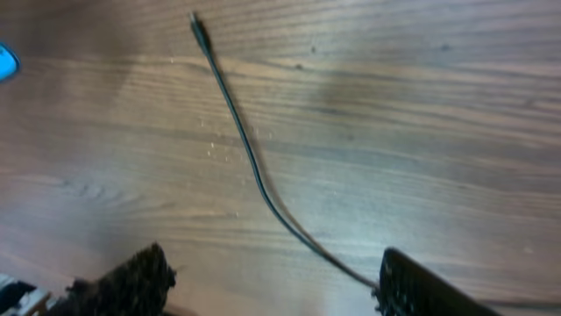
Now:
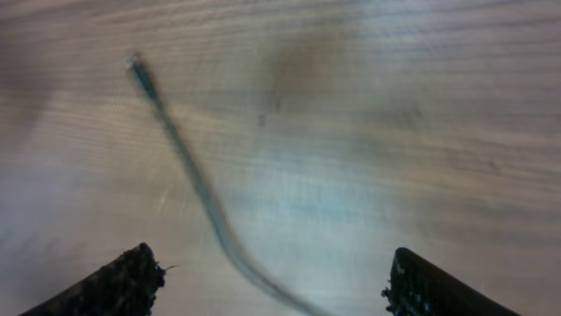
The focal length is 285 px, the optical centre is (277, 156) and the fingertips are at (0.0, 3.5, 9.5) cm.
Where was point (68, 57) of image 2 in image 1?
[143, 16]
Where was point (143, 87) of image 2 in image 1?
[201, 40]
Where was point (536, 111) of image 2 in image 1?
out of view
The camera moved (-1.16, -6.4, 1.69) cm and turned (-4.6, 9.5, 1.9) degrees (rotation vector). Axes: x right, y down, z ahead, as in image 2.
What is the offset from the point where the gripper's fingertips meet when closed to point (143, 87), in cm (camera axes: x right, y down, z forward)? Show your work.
In image 1: (201, 40)
Lens distortion: small
Without the rotation = (201, 40) rotated by (4.6, -9.5, -1.9) degrees = (139, 8)
Shift in y = 8 - 87 = -79 px
Pixels from centre = 8 - 156 = -148 px
Depth = (focal length · move down - pixels from centre · move ahead) / shift = (285 · (-6.4) - (-148) · 1.69) / (-79) = (-1824 - (-250.12)) / (-79) = -1573.88 / (-79) = 19.9 cm
Right of the camera = (x - centre x) · depth / focal length = (143 - 277) · 19.9 / 285 = -9.4 cm
Down from the camera = (y - centre y) · depth / focal length = (87 - 156) · 19.9 / 285 = -4.8 cm
From the fingertips = (right, down, depth) - fingertips = (-9.4, -4.8, 19.9) - (0.0, 3.5, 9.5) = (-9.4, -8.3, 10.4) cm
Would closing now pinch that exact spot? no
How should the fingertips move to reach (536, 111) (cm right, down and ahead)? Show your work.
In image 1: out of view, so can't triangulate
Depth by eye ≈ 17.1 cm
Right of the camera ≈ 15.7 cm
Down from the camera ≈ -2.7 cm
From the fingertips = (right, down, depth) - fingertips = (15.7, -2.7, 17.1) - (0.0, 3.5, 9.5) = (15.7, -6.2, 7.6) cm
Would closing now pinch that exact spot? no
